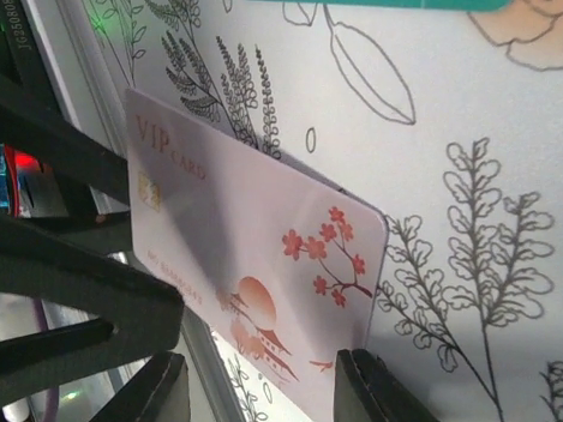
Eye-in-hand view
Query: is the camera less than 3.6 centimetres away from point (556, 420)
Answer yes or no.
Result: No.
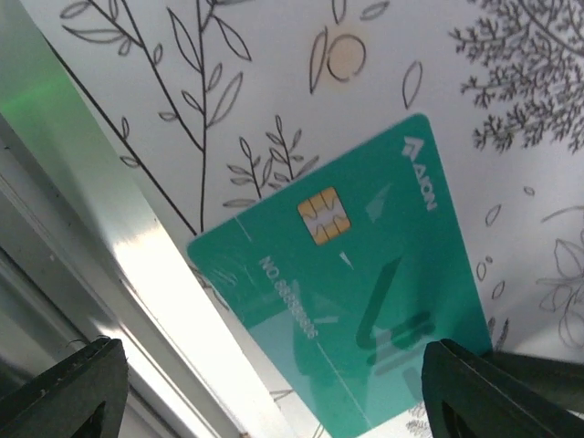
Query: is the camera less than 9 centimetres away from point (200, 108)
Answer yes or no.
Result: Yes.
